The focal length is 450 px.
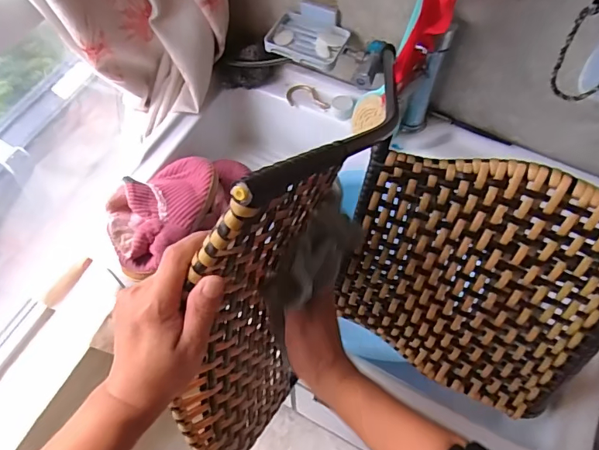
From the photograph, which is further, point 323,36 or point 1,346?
point 1,346

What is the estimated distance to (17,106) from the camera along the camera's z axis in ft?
3.364

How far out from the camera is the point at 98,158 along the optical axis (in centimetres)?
105.8

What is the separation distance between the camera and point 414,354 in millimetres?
609

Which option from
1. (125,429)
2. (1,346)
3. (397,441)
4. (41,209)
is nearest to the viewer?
(125,429)

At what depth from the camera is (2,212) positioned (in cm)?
103.4

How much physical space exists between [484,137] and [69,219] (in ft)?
3.057

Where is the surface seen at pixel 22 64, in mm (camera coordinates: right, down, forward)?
(-602, -348, 991)

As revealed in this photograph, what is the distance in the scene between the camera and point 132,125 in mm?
1015

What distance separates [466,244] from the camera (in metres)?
0.501

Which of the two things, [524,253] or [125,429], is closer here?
[125,429]

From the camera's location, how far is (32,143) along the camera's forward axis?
103.0 cm

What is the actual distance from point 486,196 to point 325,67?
1.302ft

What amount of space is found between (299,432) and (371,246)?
0.977 meters

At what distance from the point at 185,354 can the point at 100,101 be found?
86.8cm

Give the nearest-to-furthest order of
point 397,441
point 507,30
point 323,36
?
point 397,441
point 507,30
point 323,36

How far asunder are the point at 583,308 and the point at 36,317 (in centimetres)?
100.8

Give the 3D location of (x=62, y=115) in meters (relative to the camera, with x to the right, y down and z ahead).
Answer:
(-0.542, -0.250, 1.040)

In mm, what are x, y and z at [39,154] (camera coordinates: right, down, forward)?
(-597, -160, 1042)

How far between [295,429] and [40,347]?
0.728m

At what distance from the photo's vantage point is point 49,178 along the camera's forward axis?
41.62 inches

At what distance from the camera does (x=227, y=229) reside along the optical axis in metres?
0.290

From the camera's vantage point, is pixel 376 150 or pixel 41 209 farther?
pixel 41 209
